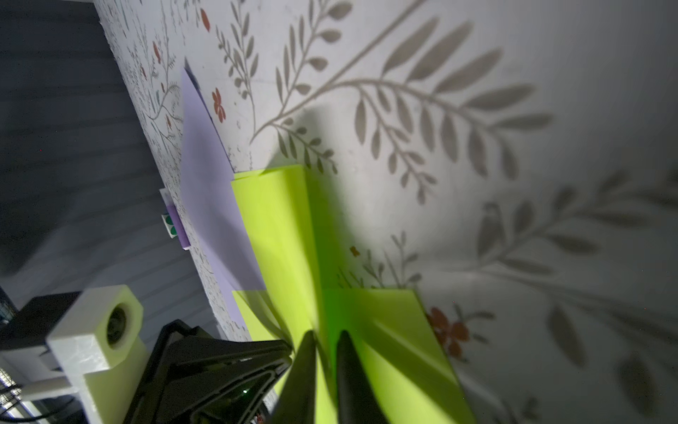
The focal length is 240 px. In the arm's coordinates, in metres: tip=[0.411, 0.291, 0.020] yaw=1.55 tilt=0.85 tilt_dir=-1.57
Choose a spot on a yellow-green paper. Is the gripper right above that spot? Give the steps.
Yellow-green paper: at (302, 302)
Where the gripper would land: (330, 343)
Error right in the image ≈ -0.020 m
Error up in the image ≈ 0.005 m
Image right, in the arm's axes = (cos(yaw), sin(yaw)) = (cos(1.55), sin(1.55)) = (0.021, 1.000)
Image up, in the arm's axes = (-sin(yaw), cos(yaw)) = (-1.000, 0.021)
Move = error right × image right + error up × image up = -0.020 × (0.021, 1.000) + 0.005 × (-1.000, 0.021) = (-0.005, -0.020) m
Goal = tip + move = (0.411, 0.291) + (-0.005, -0.020) = (0.406, 0.271) m
Distance to move = √((-0.005)² + (-0.020)²) = 0.021 m
Lined up (within 0.02 m)? 0.021 ≥ 0.02, so no
